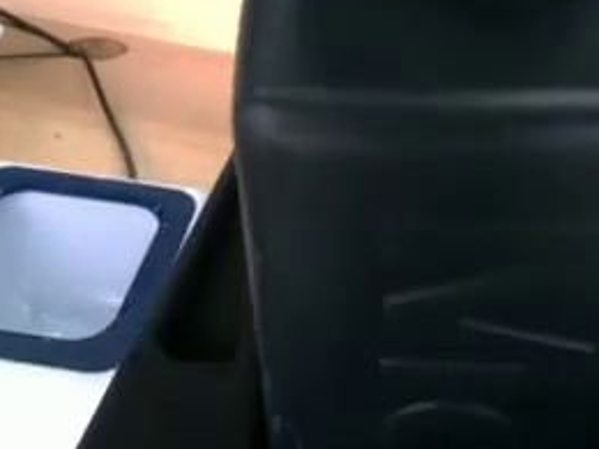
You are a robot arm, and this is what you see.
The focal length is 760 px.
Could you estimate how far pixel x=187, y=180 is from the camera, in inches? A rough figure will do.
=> 17 inches
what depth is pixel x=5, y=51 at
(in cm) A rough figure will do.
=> 57 centimetres
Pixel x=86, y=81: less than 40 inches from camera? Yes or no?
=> yes
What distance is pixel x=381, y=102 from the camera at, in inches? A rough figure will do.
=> 2 inches
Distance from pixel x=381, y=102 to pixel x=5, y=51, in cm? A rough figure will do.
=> 58 centimetres
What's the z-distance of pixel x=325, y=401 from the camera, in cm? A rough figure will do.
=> 7 centimetres
